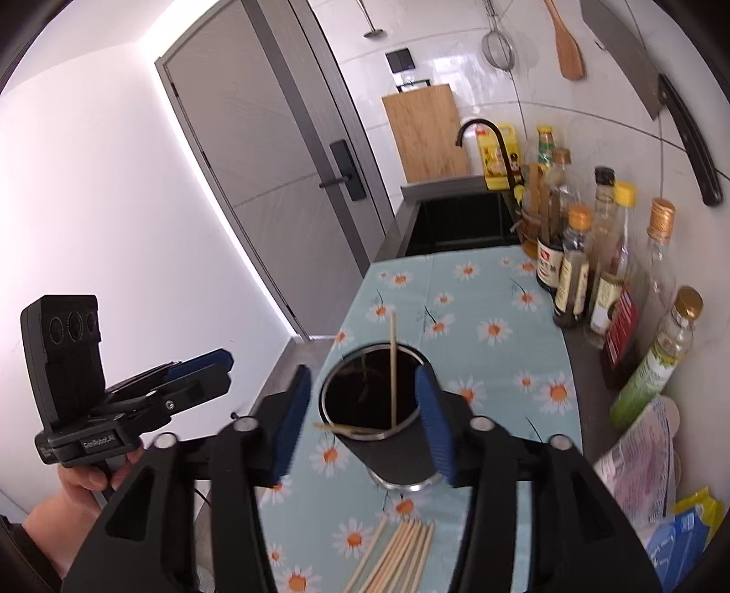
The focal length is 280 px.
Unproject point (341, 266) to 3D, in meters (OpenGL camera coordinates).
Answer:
(-0.108, 0.192, -1.475)

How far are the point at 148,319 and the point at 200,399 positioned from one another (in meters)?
1.31

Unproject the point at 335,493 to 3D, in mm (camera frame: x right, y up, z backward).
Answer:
(-36, -254, -310)

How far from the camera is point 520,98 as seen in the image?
2.128 feet

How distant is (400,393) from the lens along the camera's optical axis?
283 millimetres

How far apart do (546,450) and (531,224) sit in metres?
0.55

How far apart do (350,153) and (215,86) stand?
2.634ft

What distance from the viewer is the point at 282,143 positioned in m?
1.08

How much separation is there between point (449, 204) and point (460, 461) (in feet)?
3.36

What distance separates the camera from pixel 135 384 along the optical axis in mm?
159

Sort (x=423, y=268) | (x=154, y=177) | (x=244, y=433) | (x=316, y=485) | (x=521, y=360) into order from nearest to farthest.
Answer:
(x=244, y=433) < (x=316, y=485) < (x=521, y=360) < (x=423, y=268) < (x=154, y=177)

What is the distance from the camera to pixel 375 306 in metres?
0.60

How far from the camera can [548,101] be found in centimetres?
41.8

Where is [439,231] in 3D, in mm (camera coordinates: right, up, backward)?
(298, 278, -1039)

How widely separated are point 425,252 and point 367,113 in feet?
1.91

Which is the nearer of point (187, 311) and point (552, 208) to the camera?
point (552, 208)

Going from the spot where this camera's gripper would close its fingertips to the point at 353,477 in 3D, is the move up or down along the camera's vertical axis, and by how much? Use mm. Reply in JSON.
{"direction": "down", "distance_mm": 197}

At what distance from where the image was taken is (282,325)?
1925 millimetres

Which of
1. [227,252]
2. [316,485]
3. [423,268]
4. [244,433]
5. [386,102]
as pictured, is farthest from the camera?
[227,252]

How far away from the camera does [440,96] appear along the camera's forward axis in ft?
2.47

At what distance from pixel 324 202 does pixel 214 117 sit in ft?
2.50

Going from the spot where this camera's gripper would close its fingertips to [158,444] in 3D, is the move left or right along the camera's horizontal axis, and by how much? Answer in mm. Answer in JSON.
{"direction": "left", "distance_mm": 62}

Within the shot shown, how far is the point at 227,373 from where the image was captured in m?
0.14

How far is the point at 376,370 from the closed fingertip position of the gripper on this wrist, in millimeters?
157

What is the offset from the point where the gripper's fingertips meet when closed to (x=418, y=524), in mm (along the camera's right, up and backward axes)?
(64, -220, -115)

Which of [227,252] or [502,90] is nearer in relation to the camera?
[502,90]

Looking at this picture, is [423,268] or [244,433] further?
[423,268]
